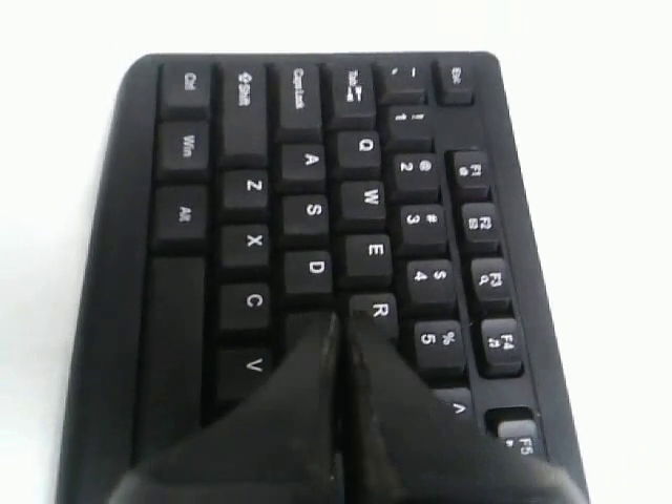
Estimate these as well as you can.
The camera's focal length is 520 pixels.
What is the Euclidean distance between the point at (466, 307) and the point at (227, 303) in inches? 2.9
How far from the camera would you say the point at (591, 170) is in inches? 8.1
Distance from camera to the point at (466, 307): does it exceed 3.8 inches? yes
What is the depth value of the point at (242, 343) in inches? 6.0
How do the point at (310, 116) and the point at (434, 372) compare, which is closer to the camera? point at (434, 372)
